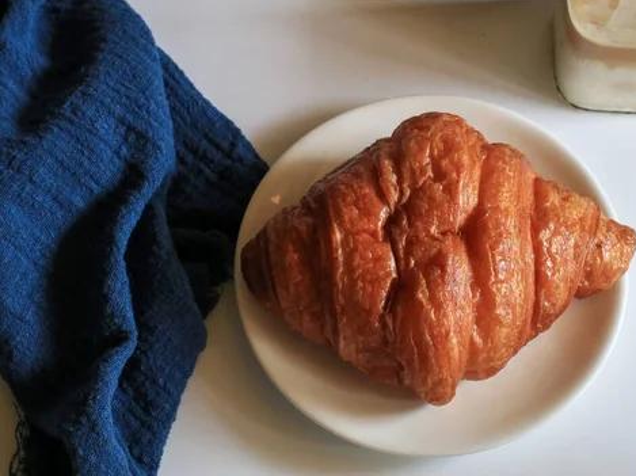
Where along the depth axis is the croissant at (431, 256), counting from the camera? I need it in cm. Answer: 50.8 centimetres
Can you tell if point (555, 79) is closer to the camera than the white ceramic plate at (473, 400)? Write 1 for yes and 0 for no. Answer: 0
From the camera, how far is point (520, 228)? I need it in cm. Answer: 52.1 centimetres
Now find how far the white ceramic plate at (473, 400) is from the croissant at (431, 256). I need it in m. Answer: 0.072 metres
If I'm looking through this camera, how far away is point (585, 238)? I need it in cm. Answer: 53.3 centimetres
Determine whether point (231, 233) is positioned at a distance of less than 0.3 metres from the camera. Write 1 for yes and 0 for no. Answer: 0
